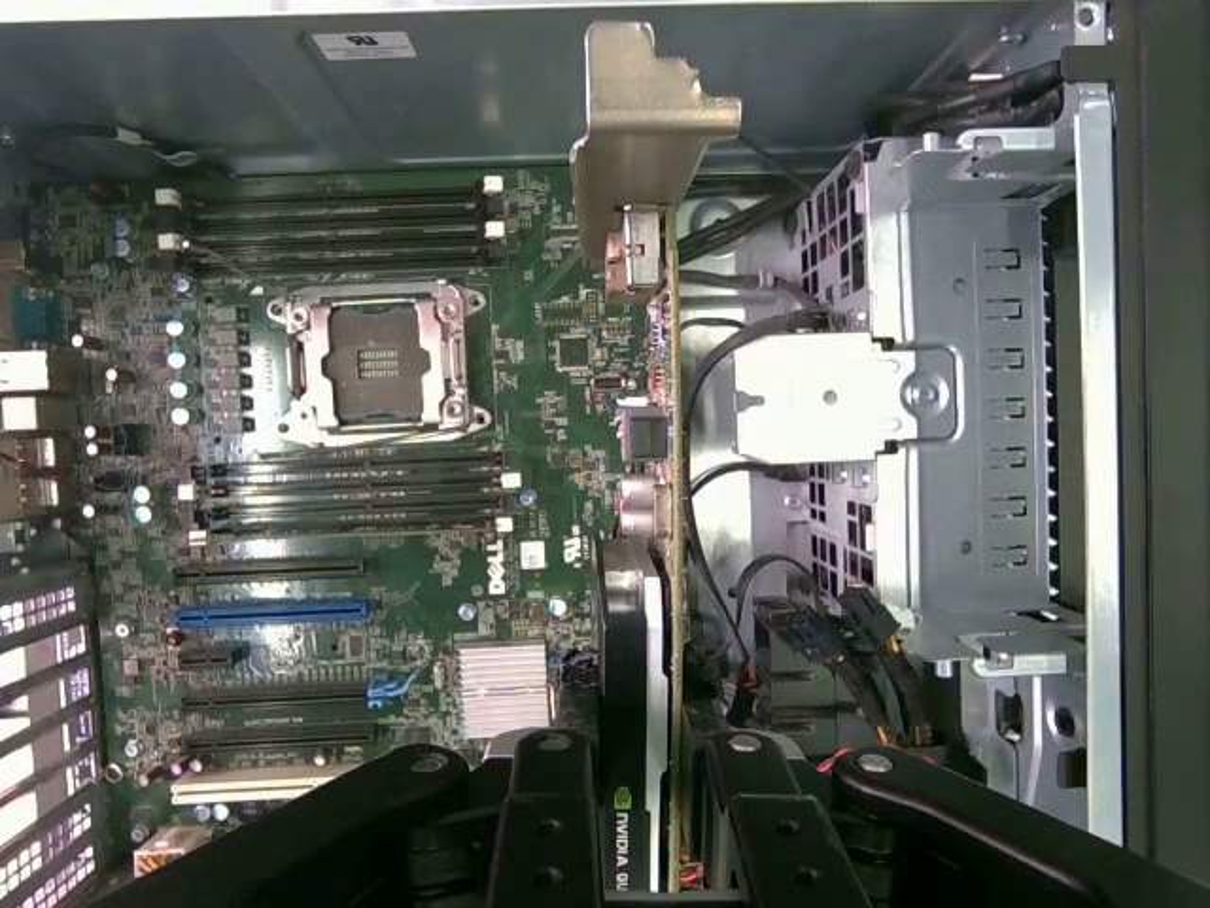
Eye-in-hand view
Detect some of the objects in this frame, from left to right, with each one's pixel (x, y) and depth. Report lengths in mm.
1. green computer motherboard: [263, 600], 354 mm
2. black memory slot: [265, 568], 353 mm
3. black memory slot: [295, 693], 357 mm
4. black memory slot: [311, 734], 358 mm
5. blue expansion slot: [337, 610], 354 mm
6. silver heatsink: [501, 685], 356 mm

